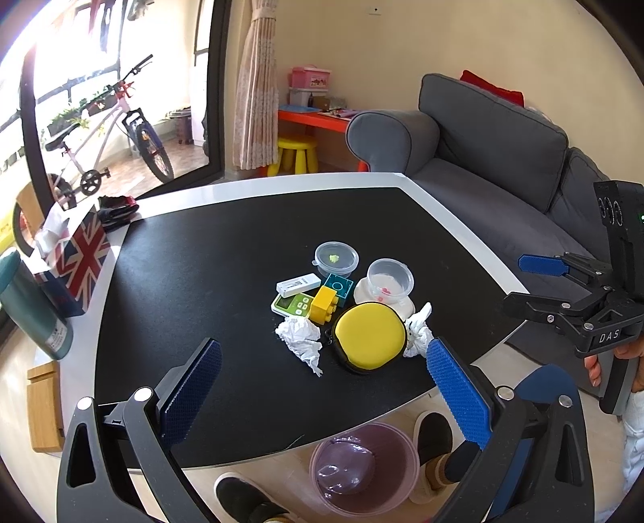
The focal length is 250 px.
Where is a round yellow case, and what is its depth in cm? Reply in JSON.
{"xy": [371, 336], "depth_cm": 24.1}
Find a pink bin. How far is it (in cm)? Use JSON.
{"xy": [364, 469], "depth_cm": 47.5}
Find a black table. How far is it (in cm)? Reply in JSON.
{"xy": [209, 258], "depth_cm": 34.1}
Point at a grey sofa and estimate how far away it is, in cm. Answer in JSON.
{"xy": [503, 153], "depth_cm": 80.1}
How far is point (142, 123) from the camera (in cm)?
100.1
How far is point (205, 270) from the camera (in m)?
0.324
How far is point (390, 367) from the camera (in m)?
0.254
